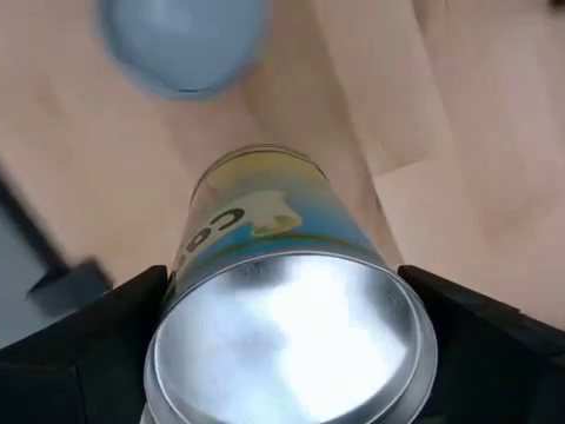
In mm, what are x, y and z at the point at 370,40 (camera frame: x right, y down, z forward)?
(43, -84, 192)

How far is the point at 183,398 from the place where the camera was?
0.270 feet

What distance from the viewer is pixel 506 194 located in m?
0.223

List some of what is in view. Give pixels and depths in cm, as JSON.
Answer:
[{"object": "yellow-and-blue can", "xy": [284, 318], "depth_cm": 7.9}]

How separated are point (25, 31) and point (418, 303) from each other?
225 millimetres

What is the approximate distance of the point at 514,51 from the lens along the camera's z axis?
0.195 metres

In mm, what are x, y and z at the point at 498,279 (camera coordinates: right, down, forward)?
(132, 42, 244)

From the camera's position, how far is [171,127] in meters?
0.208

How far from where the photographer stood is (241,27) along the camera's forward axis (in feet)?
0.458

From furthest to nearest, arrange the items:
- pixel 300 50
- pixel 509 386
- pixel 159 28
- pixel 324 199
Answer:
1. pixel 300 50
2. pixel 159 28
3. pixel 324 199
4. pixel 509 386

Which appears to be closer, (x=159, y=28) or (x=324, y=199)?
(x=324, y=199)

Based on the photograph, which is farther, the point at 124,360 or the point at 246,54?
the point at 246,54

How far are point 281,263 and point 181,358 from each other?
0.030m

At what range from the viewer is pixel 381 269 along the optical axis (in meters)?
0.076

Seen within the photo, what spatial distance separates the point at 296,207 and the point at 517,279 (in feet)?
0.690

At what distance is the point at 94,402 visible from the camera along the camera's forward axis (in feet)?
0.205

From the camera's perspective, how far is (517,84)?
0.657 feet

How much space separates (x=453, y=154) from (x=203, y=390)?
0.185m
